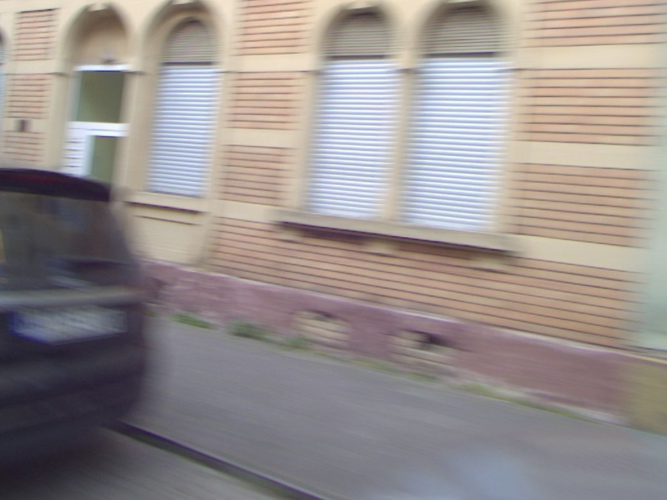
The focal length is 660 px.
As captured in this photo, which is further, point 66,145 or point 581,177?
point 66,145

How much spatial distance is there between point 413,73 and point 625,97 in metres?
1.94

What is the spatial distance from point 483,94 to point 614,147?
1301mm

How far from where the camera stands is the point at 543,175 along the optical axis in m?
5.88

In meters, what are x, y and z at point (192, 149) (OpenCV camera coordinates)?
(-1.76, -1.19, 8.06)

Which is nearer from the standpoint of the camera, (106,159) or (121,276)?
(121,276)

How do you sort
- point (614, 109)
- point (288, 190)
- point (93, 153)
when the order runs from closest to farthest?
point (614, 109) → point (288, 190) → point (93, 153)

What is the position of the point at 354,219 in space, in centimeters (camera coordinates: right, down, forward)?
(21, -30, 673)

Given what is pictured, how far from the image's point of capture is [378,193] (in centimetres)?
681

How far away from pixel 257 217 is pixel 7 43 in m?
5.18

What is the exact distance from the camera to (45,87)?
902 centimetres

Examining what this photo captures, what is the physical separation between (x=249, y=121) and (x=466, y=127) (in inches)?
96.3

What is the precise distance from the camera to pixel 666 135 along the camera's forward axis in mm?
5433

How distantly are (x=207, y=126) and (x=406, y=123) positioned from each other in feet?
8.82

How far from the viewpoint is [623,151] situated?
5.59m

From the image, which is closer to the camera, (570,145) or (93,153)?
(570,145)

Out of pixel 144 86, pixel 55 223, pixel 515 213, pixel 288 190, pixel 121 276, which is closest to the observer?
pixel 121 276

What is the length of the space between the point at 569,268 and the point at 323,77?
3155mm

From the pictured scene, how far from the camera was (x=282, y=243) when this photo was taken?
280 inches

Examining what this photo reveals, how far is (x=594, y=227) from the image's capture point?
18.6ft

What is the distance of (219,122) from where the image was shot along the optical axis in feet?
24.7

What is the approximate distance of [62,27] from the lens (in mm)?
8852

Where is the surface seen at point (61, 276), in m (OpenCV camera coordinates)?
(-1.23, 0.12, 2.91)
